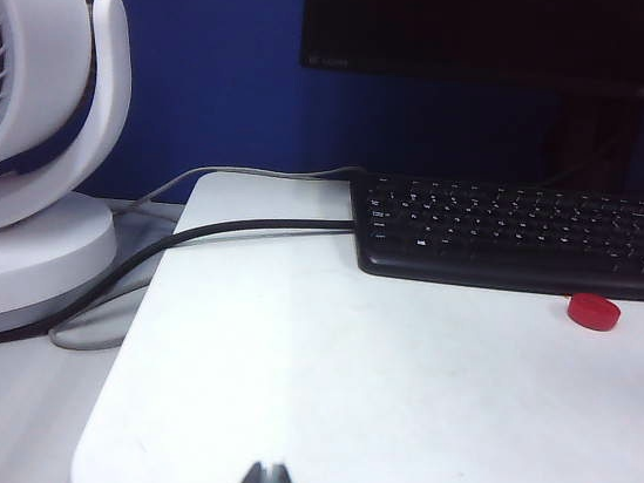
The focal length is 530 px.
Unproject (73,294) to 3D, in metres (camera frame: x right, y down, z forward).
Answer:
(-0.188, 0.040, 0.402)

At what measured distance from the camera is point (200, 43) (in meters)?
0.567

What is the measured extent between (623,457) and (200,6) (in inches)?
20.80

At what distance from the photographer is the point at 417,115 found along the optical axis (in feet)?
1.986

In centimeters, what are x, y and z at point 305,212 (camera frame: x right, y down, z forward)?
(-1.6, -2.8, 51.2)

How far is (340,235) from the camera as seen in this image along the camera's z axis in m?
0.470

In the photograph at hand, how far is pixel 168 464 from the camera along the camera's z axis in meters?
0.224

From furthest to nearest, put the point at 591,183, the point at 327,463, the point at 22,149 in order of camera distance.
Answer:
the point at 591,183 > the point at 22,149 > the point at 327,463

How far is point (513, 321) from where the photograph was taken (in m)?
0.366

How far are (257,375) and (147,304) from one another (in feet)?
0.317

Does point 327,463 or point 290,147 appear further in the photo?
point 290,147

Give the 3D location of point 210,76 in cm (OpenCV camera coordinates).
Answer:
(-12.0, -17.8, 58.2)

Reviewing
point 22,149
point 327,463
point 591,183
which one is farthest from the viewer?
point 591,183

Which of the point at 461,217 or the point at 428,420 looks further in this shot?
the point at 461,217

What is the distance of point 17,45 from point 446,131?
439 mm

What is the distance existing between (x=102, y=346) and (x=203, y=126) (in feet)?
1.003

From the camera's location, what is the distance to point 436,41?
1.461 ft

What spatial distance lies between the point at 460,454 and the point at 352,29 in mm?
334

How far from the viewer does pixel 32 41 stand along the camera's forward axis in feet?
1.054

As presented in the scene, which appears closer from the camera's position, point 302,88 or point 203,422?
point 203,422

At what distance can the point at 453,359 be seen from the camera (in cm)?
31.8

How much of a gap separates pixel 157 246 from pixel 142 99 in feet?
0.826

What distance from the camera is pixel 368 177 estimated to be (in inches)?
20.37
